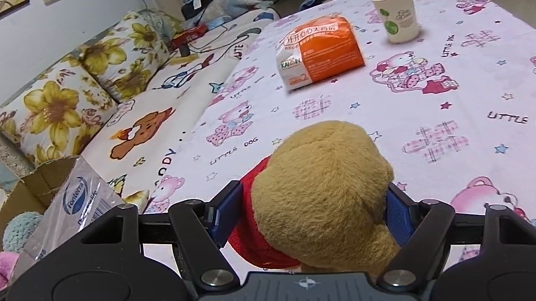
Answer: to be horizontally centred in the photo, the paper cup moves left.
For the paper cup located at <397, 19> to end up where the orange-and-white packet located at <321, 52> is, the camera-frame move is 9 centimeters left, 5 centimeters down and 1 centimeter back.
